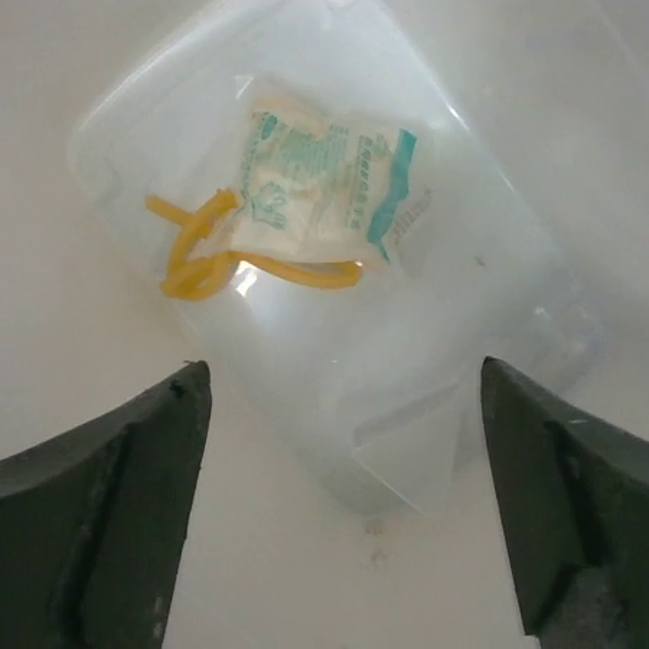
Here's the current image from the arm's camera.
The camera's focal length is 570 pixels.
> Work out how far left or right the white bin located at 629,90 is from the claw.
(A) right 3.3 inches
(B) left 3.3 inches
A
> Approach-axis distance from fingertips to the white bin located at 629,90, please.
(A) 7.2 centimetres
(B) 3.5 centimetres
A
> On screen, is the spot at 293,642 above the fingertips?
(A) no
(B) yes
A
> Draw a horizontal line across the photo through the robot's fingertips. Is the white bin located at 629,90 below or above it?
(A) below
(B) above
B
